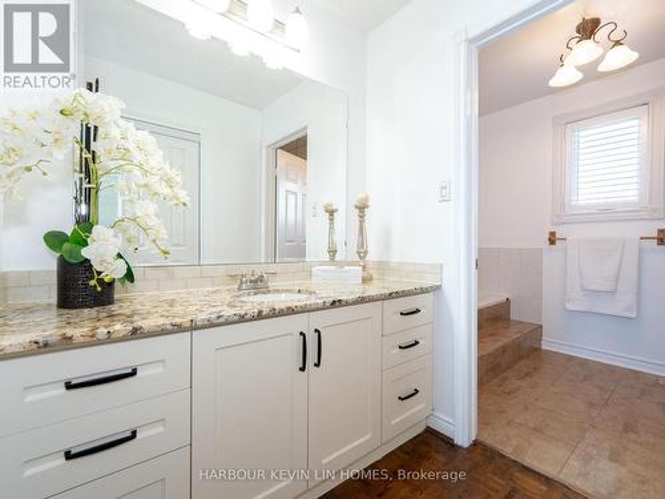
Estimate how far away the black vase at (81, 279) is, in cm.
95.2
